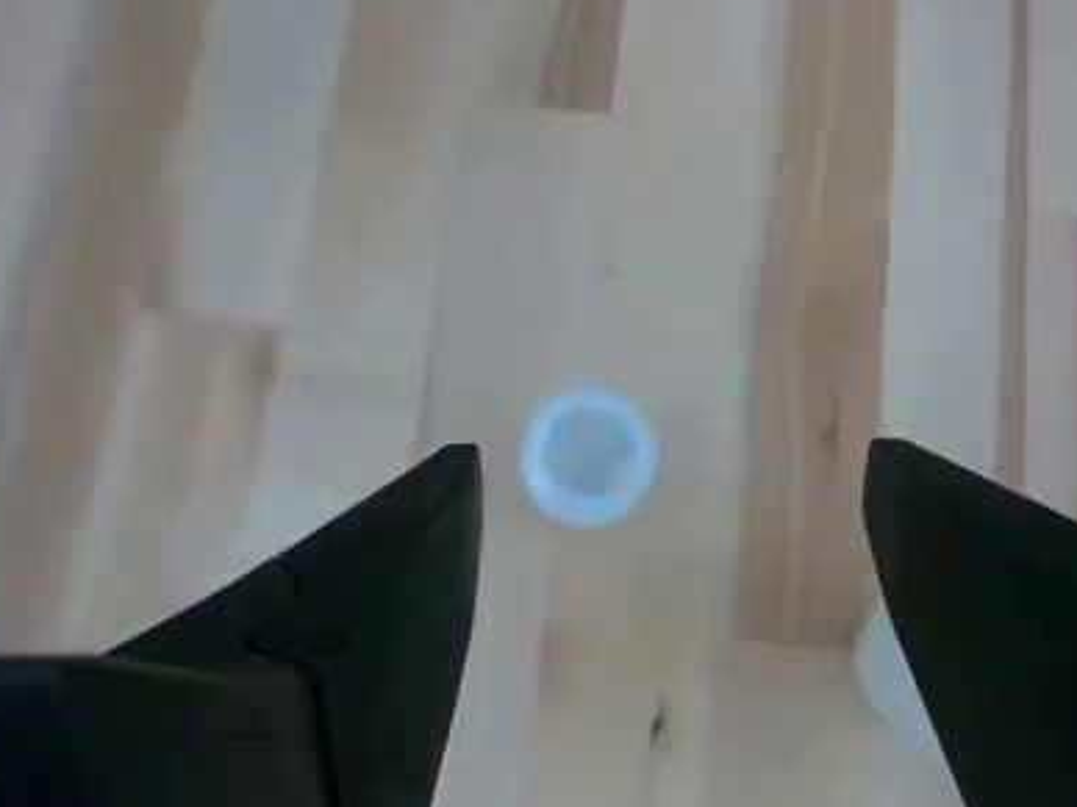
the pale bluish bottle width across	3.0 cm
estimated depth of the pale bluish bottle	20.2 cm
